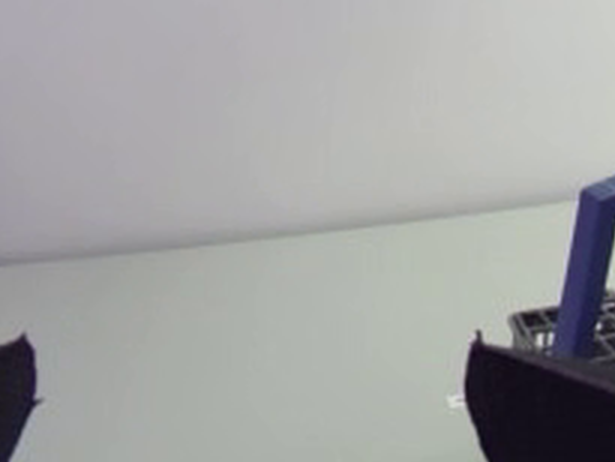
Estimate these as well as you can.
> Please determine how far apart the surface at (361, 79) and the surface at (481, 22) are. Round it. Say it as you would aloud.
sixteen centimetres
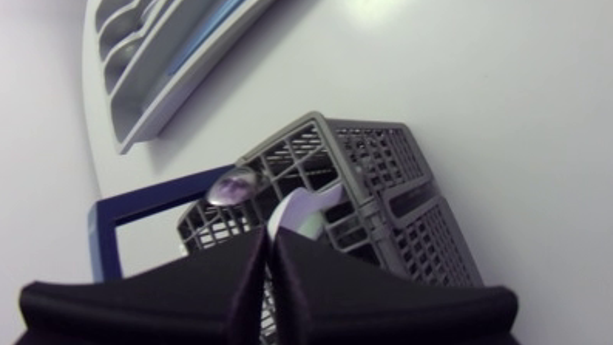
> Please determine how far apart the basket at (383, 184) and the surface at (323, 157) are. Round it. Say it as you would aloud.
three centimetres
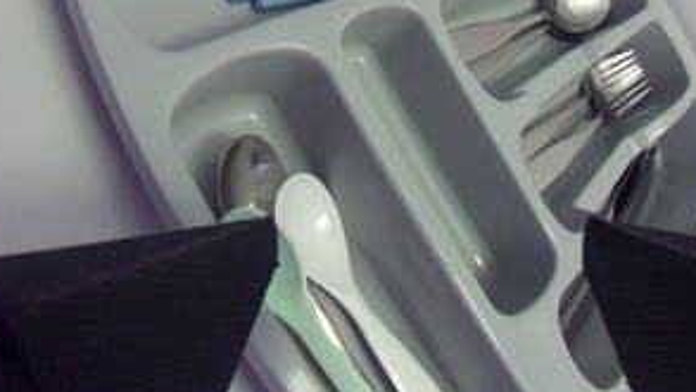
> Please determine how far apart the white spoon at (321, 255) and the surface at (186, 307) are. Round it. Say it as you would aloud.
eleven centimetres
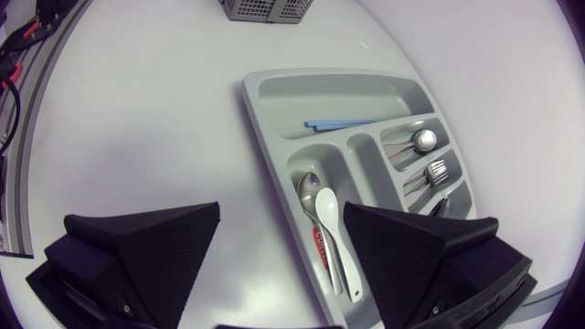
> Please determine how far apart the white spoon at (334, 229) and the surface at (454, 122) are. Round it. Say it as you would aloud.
fifty-nine centimetres
